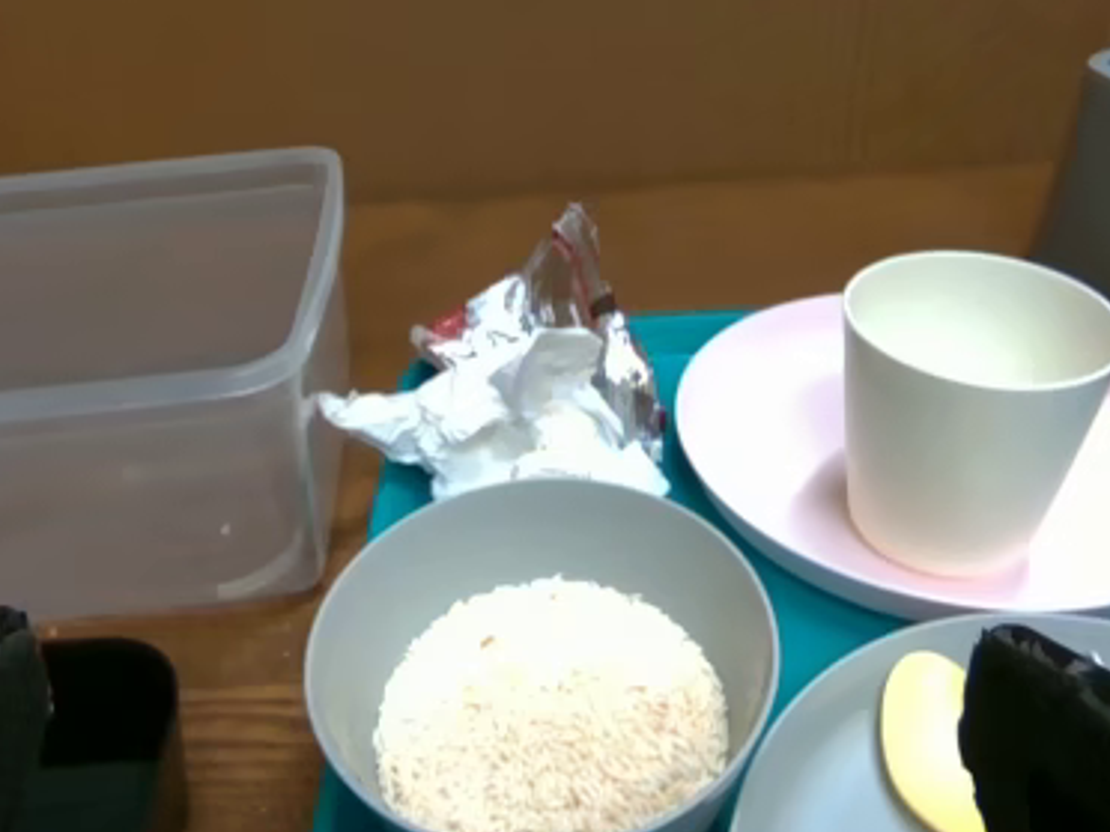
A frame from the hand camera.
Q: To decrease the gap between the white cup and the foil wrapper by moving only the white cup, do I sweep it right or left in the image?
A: left
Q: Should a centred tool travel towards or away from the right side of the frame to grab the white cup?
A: towards
